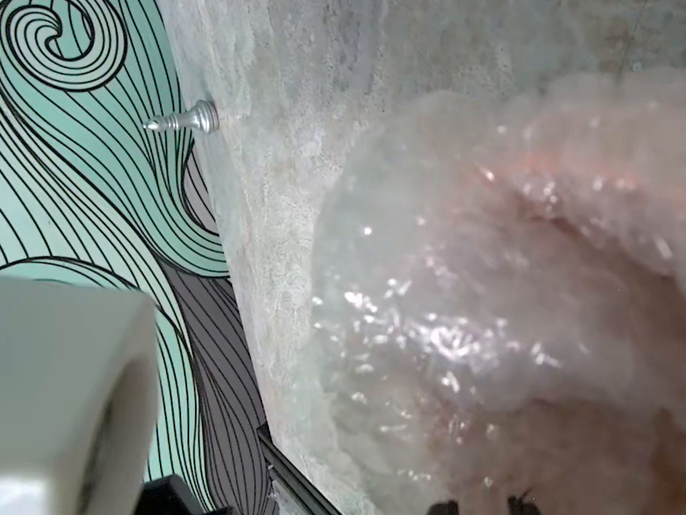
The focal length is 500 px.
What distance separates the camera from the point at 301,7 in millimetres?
307

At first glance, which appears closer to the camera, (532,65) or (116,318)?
(116,318)

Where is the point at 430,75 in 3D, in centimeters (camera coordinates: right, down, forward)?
(4.0, -7.5, 21.7)

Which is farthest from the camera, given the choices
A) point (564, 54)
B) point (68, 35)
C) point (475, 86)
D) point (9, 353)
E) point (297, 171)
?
point (68, 35)

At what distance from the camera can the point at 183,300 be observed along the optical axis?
2.252 feet

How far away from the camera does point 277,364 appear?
54.8 centimetres

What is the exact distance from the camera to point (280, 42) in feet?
1.127

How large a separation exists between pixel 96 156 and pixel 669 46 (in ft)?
2.057

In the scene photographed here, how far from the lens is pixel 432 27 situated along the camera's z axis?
0.687 ft

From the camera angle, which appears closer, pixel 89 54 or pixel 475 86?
pixel 475 86

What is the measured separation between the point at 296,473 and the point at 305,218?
347mm

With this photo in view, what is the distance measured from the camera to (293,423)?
564mm

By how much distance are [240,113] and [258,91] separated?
55 mm

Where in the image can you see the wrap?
(440, 331)

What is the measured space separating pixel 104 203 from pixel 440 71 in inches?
20.75

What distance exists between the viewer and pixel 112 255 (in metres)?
0.656

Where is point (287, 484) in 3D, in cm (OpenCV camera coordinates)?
(-5.9, 25.5, 65.0)

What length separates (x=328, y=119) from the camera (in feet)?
1.020
